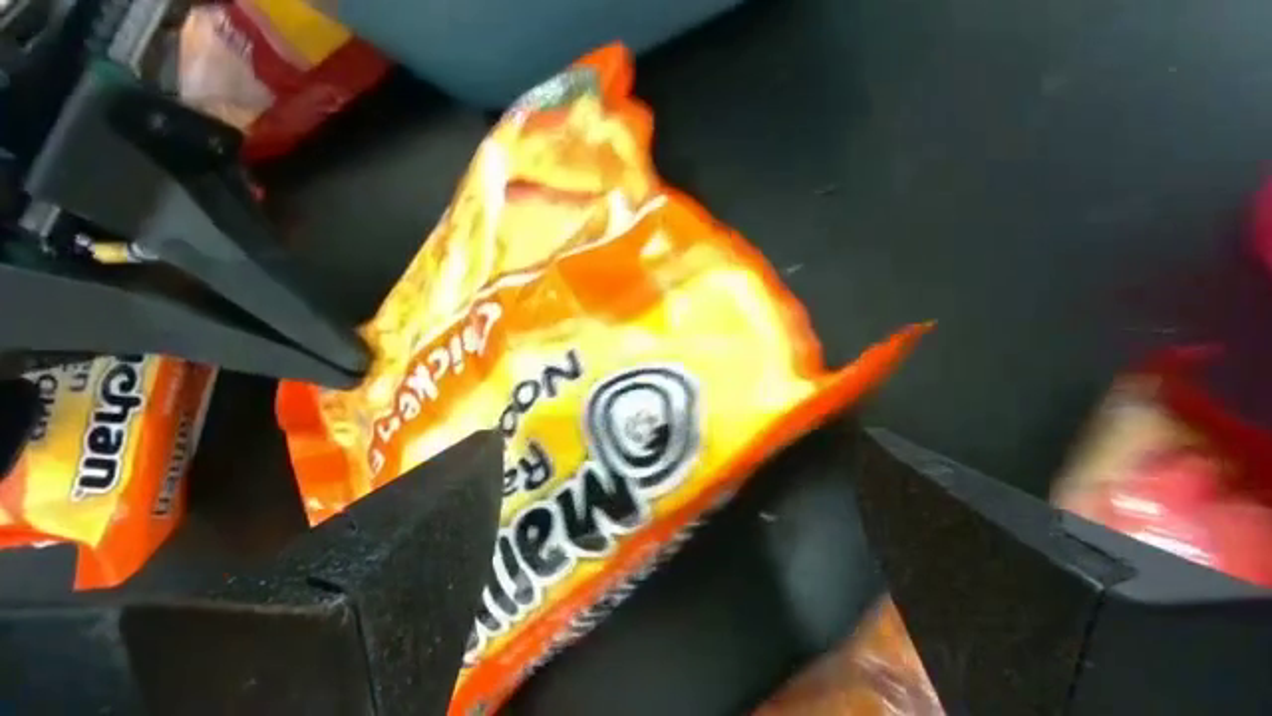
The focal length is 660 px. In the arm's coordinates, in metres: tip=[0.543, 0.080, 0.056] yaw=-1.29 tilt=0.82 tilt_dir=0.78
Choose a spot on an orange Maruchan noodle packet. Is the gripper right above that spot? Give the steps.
Orange Maruchan noodle packet: at (589, 327)
Spot straight below the gripper: (708, 474)
Gap right in the picture ≈ -0.022 m
Gap up in the picture ≈ 0.029 m
Picture right, in the arm's axes = (cos(yaw), sin(yaw)) = (cos(-1.29), sin(-1.29)) = (0.277, -0.961)
Picture up, in the arm's axes = (-sin(yaw), cos(yaw)) = (0.961, 0.277)
Move = gap right * picture right + gap up * picture up = -0.022 * (0.277, -0.961) + 0.029 * (0.961, 0.277) = (0.022, 0.029) m
Target = tip + move = (0.543, 0.080) + (0.022, 0.029) = (0.565, 0.109) m
Length of the move = sqrt(0.022^2 + 0.029^2) = 0.036 m
Lined up (within 0.02 m)? 0.036 >= 0.02, so no
